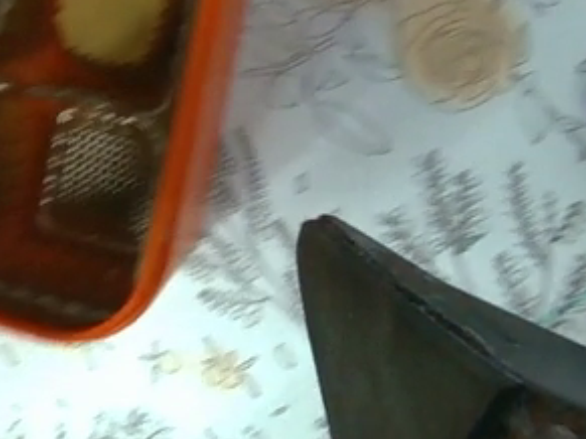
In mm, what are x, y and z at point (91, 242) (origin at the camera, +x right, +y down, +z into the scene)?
(-52, 6, 223)

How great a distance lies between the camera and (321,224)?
0.467ft

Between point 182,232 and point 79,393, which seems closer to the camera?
point 182,232

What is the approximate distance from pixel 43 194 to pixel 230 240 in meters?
0.050

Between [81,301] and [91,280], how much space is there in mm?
20

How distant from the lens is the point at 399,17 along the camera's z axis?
220mm

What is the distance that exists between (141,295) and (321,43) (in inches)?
3.30

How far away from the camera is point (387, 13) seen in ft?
0.720

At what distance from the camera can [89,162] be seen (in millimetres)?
221

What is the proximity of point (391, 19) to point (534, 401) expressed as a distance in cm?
15.5

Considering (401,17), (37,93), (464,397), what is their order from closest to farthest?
(464,397) < (37,93) < (401,17)

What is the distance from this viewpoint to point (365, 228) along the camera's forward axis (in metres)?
0.228

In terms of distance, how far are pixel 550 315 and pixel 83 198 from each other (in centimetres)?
11.7

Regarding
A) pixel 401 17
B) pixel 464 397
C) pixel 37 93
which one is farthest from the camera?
pixel 401 17

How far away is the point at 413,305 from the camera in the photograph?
105mm

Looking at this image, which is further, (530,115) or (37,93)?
(530,115)

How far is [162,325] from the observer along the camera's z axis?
9.19 inches

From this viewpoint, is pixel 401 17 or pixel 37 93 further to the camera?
pixel 401 17

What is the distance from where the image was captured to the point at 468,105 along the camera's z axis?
0.222m

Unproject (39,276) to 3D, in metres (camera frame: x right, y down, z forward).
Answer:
(-0.059, 0.014, 0.197)

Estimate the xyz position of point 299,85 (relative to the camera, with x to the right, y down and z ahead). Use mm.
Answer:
(1, -34, 223)

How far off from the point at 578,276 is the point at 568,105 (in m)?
0.041

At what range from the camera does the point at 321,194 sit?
0.227 metres
